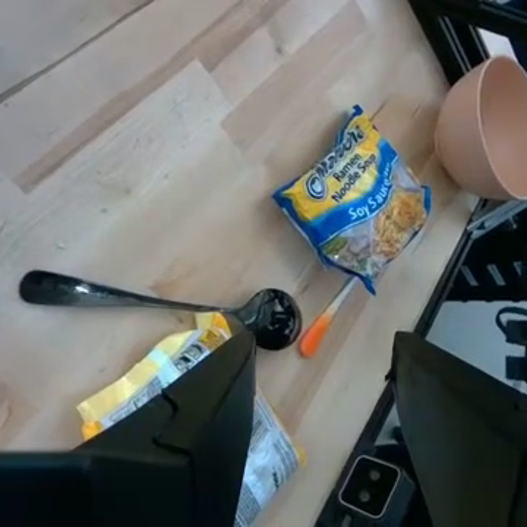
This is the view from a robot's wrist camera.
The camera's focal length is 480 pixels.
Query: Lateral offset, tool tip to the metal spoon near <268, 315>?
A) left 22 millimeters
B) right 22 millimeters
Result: A
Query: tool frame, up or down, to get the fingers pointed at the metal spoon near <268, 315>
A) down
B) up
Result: A
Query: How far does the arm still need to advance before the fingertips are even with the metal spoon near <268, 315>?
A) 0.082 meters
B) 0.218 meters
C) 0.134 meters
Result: B
